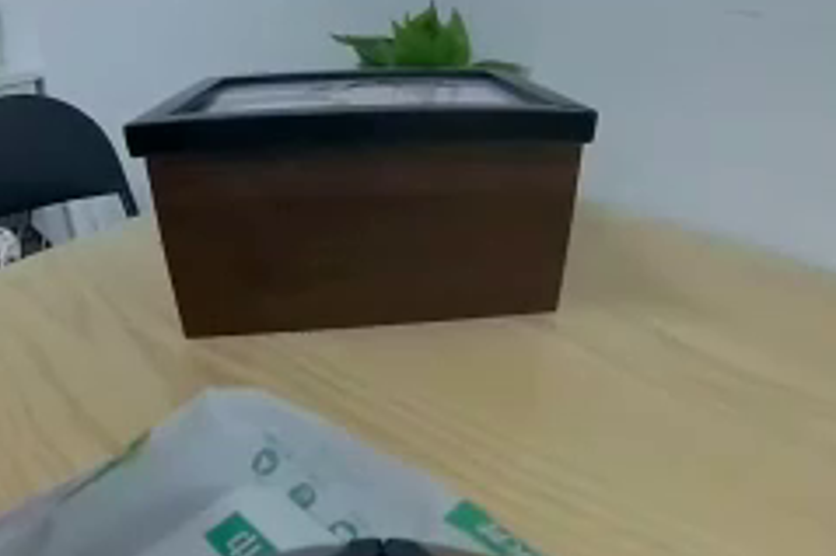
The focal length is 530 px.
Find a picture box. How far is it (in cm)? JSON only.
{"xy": [365, 208], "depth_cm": 24.2}
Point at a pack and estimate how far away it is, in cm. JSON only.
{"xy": [204, 494], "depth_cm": 13.6}
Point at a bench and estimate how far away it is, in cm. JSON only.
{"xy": [760, 410], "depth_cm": 20.9}
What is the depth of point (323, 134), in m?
0.22
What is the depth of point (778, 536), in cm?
15.3
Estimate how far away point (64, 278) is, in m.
0.33
